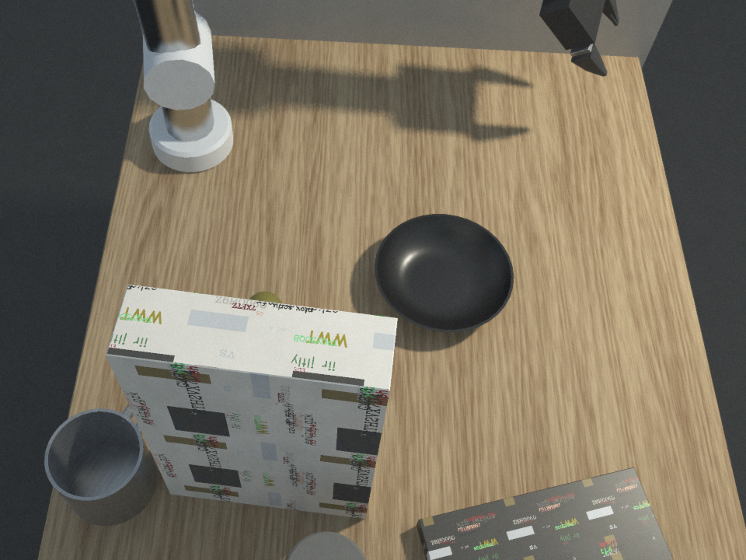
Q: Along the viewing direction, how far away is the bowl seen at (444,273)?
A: The camera is 94.1 cm from the bowl seen at (444,273).
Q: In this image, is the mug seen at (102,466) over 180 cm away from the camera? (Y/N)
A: N
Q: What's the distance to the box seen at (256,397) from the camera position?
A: Close to 57.6 cm.
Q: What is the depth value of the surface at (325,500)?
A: That's 75.8 cm.
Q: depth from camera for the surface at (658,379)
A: Close to 89.2 cm.
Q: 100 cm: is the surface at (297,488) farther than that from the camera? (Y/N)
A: N
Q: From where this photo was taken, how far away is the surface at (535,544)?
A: About 77.0 cm.
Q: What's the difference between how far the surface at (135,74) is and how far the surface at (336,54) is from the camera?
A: The surface at (135,74) is farther by 91.4 cm.
